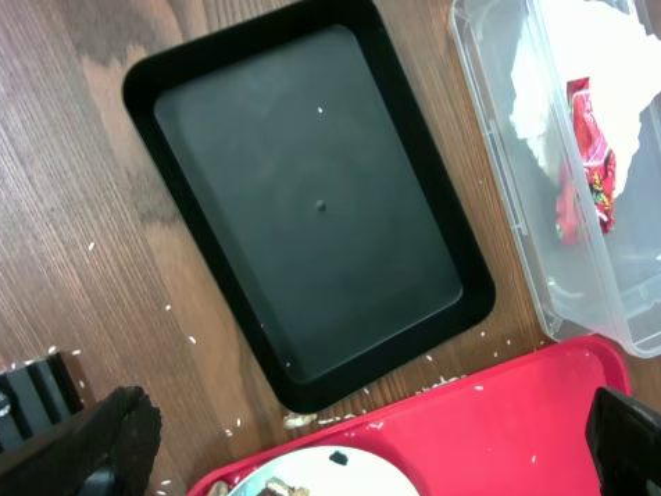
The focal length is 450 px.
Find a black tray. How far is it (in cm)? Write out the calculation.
Location: (275, 111)
Endpoints: (235, 26), (403, 363)
Size in pixels = sqrt((403 - 235)^2 + (363 - 26)^2) = 377 px
Real size ≈ 28.1 cm
Distance = focal length * real size / size in pixels = 450 * 28.1 / 377 = 33.5 cm
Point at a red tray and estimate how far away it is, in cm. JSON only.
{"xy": [481, 438], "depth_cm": 40.0}
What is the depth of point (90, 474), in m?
0.075
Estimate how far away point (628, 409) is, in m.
0.081
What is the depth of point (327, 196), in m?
0.358
